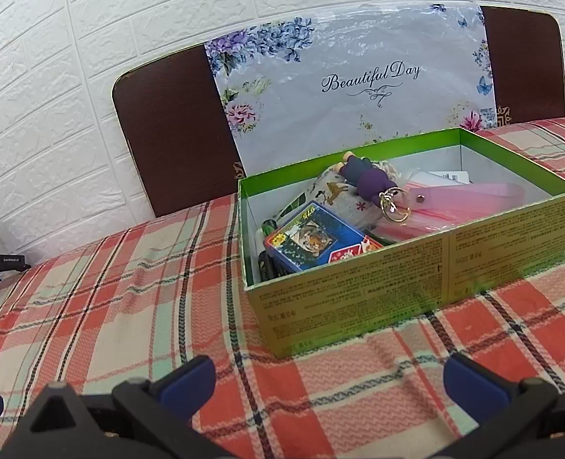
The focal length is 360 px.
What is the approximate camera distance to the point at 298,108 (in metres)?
0.559

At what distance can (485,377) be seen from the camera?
88 mm

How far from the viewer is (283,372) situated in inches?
9.41

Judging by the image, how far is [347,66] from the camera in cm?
53.8

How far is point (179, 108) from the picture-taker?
543 mm

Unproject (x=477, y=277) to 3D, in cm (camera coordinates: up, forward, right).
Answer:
(-3.4, 24.3, 14.5)

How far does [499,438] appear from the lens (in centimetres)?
5.3

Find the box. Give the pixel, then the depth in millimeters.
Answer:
[423, 275], 235 millimeters

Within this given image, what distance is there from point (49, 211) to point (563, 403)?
29.52 inches

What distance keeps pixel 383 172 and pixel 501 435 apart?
0.894 ft

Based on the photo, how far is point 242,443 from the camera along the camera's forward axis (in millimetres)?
197

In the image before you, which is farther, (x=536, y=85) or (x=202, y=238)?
(x=536, y=85)

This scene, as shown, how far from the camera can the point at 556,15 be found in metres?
0.517

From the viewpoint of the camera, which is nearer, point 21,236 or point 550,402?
point 550,402

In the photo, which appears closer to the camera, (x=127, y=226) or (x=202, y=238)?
(x=202, y=238)

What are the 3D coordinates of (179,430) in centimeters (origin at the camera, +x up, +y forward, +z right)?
(-4.0, 6.5, -2.3)

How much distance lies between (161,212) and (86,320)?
0.893 feet
